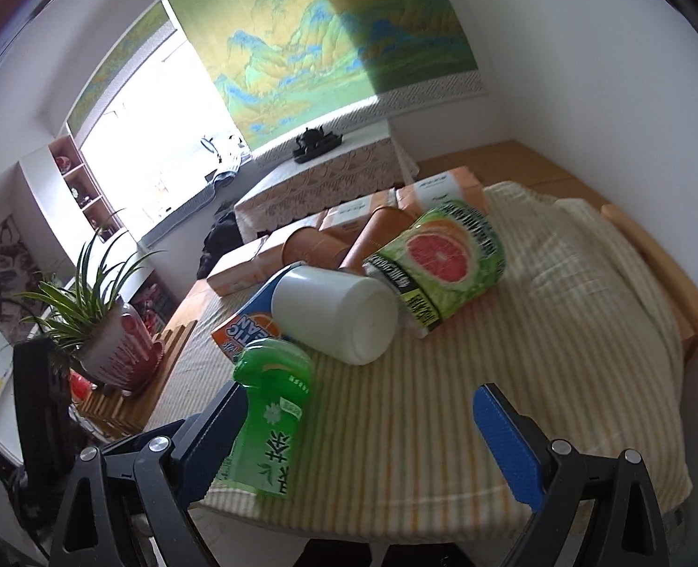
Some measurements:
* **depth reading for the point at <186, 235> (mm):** 2069
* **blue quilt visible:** N
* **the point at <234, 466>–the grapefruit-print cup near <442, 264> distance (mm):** 200
